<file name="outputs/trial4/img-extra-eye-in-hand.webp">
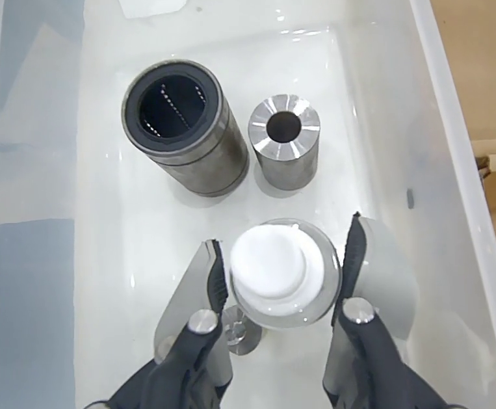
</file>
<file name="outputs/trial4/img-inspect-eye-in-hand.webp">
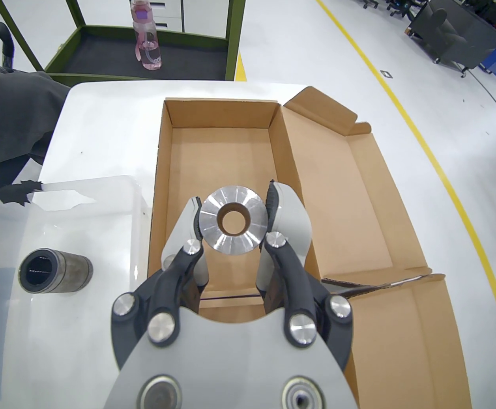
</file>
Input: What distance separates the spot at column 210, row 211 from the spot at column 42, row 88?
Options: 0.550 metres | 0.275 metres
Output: 0.550 metres
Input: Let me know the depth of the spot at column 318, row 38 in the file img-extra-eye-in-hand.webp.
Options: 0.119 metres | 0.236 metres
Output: 0.236 metres
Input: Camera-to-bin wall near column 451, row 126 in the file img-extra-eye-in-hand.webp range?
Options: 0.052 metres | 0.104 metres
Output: 0.104 metres
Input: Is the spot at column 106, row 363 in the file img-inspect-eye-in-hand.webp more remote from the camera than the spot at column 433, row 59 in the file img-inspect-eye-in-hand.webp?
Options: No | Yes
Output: No
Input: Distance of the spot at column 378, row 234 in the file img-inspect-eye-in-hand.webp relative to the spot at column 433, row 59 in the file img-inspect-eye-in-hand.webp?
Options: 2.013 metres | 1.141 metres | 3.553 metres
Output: 3.553 metres
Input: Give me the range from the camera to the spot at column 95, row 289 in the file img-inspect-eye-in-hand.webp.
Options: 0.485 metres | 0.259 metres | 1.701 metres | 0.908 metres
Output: 0.259 metres
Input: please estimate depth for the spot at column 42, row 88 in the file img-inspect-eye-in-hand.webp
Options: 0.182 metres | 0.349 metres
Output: 0.349 metres
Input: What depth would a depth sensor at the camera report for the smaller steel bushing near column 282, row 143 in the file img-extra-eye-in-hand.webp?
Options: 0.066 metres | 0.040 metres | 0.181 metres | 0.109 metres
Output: 0.181 metres
